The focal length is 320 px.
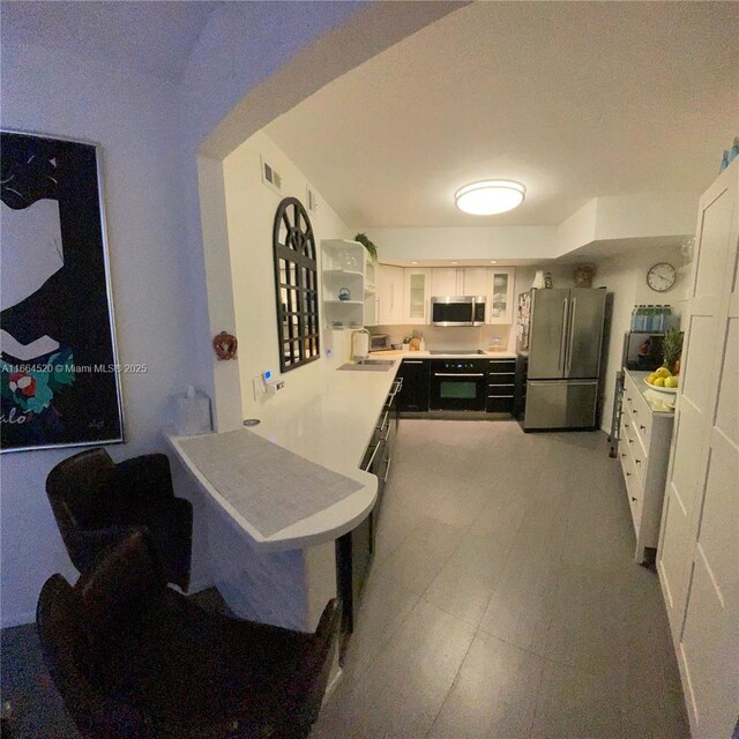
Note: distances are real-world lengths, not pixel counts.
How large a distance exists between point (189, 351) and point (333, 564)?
1.19m

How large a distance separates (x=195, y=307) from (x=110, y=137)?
2.50ft

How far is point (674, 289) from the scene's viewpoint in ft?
11.2

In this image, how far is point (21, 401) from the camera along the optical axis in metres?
1.37

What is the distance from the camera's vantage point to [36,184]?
50.0 inches

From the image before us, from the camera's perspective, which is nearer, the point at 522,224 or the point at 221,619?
the point at 221,619

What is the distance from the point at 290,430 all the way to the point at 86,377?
3.08 ft

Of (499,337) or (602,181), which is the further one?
(499,337)

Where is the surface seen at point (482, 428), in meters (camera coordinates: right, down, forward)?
(1.48, 0.78, 4.22)

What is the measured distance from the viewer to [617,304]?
153 inches

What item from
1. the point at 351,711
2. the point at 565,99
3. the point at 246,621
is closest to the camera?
the point at 246,621

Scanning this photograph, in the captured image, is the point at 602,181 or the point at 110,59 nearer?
the point at 110,59

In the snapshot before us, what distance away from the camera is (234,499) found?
41.3 inches

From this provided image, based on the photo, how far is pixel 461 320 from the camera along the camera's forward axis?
4613 mm

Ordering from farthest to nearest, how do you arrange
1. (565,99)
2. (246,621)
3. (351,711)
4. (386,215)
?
(386,215), (565,99), (351,711), (246,621)

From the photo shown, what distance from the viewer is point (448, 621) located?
1.55 metres

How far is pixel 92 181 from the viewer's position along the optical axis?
4.43 ft

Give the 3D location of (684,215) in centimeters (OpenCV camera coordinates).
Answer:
(277, -136, 282)

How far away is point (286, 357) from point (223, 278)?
2.87ft

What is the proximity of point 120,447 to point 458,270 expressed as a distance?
14.5 feet

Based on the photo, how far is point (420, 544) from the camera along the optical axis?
208 centimetres

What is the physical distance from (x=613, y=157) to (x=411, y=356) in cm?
289

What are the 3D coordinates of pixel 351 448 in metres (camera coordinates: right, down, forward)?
(-0.08, 0.36, 1.47)
